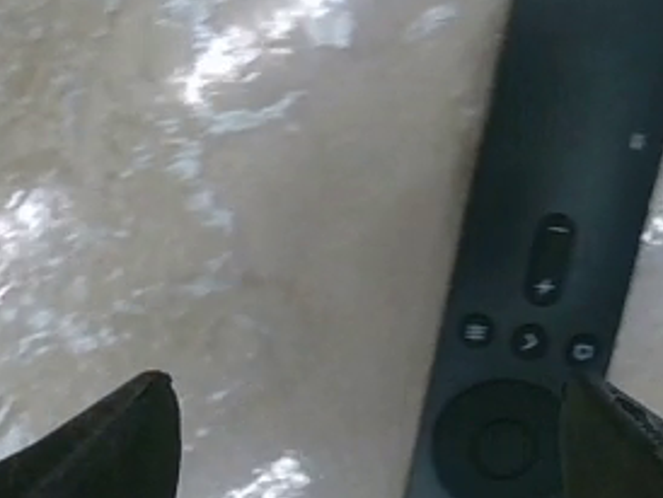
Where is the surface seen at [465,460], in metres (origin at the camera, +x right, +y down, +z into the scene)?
(0.030, 0.048, 0.212)

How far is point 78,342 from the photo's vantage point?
0.739 feet

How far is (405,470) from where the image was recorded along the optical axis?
8.89 inches

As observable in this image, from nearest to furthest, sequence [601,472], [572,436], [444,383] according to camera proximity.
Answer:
[601,472], [572,436], [444,383]

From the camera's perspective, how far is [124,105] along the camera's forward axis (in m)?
0.21

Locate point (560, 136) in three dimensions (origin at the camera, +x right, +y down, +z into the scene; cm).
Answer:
(4.8, -2.3, 19.8)

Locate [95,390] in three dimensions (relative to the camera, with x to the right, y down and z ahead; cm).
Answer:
(-5.6, 3.4, 22.7)

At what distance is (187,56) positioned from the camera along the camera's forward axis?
0.21 meters

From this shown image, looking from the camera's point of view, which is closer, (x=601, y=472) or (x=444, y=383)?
(x=601, y=472)

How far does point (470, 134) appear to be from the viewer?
211mm

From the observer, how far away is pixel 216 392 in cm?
22.5

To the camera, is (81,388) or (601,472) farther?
(81,388)

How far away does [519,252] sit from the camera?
0.20 metres

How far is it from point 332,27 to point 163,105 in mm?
41

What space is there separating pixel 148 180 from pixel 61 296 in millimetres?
35

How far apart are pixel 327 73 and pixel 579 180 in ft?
0.19

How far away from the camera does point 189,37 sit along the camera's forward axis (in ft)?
0.69

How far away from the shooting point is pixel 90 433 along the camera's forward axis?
0.382 ft

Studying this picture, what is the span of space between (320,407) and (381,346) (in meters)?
0.02

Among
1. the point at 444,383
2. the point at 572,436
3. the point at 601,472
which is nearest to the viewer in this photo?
the point at 601,472

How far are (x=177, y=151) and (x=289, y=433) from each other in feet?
0.23

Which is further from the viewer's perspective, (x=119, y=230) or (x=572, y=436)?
(x=119, y=230)

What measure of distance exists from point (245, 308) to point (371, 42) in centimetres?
6.6
